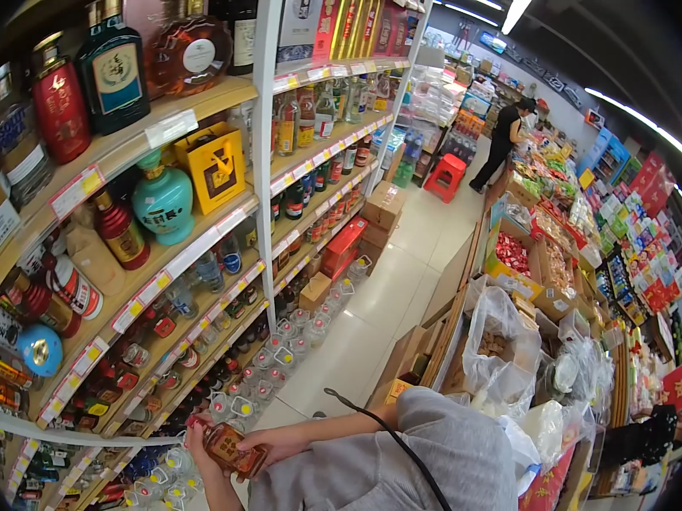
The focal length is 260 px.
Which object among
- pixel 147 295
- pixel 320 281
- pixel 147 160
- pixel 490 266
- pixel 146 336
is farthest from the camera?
pixel 320 281

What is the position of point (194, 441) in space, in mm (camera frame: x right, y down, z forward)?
(-233, 299, 296)

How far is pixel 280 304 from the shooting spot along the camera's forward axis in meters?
1.477

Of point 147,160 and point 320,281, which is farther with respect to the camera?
point 320,281

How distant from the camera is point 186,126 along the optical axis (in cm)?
33.4

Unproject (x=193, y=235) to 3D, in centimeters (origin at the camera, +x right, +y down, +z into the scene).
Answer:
(-34.1, -4.9, 54.1)

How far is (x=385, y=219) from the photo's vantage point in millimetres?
1638

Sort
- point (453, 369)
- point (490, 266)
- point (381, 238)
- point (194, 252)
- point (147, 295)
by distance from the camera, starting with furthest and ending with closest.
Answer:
point (381, 238), point (490, 266), point (453, 369), point (194, 252), point (147, 295)

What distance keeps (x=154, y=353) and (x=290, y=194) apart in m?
0.716

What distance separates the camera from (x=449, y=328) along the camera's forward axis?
1.109 meters

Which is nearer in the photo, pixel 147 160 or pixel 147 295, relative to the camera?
pixel 147 160

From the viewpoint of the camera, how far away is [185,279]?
0.712 metres

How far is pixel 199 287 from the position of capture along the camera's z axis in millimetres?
770

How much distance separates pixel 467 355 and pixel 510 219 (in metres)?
0.917

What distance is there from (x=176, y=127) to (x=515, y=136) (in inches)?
124.98

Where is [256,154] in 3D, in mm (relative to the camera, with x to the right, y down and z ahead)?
(-192, -234, 555)

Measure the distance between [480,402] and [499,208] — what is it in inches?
45.21

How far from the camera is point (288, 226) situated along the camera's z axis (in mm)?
1008

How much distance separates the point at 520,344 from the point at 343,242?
1096 mm

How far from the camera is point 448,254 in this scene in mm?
2309

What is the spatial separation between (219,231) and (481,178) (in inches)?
134.44

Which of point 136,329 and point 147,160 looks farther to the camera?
point 136,329

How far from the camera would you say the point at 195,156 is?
46.3cm
